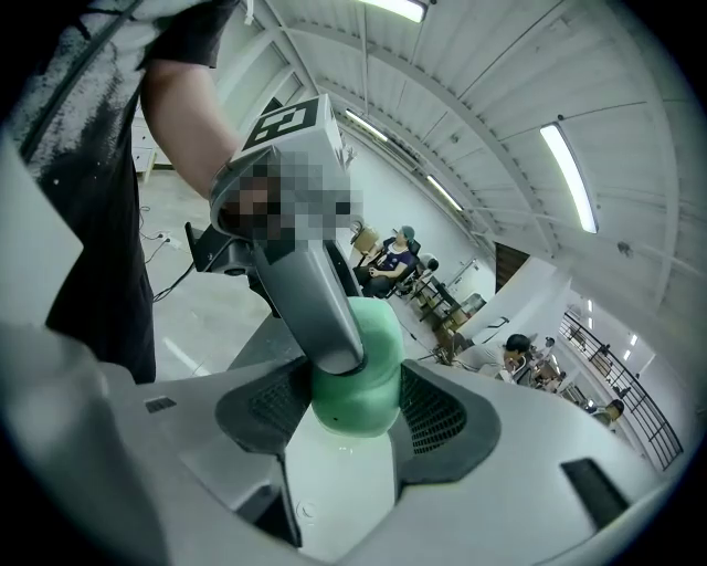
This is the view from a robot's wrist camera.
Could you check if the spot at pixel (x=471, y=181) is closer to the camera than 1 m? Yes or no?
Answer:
no
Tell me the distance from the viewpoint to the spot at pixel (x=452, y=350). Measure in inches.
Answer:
66.1 in
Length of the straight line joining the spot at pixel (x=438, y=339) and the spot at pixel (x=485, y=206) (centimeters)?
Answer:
314.5 cm
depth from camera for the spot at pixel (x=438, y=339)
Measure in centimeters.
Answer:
317.5 cm
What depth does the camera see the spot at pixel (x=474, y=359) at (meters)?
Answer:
1.492 m
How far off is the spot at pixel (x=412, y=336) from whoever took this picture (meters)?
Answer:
2.626 m
